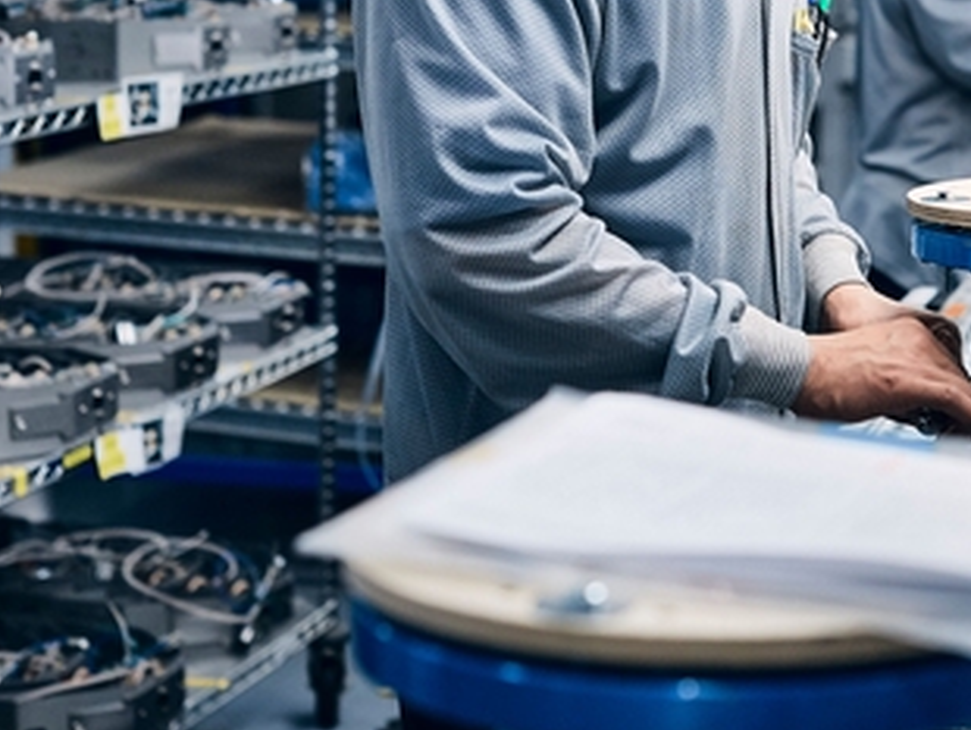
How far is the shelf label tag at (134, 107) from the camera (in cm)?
370.4
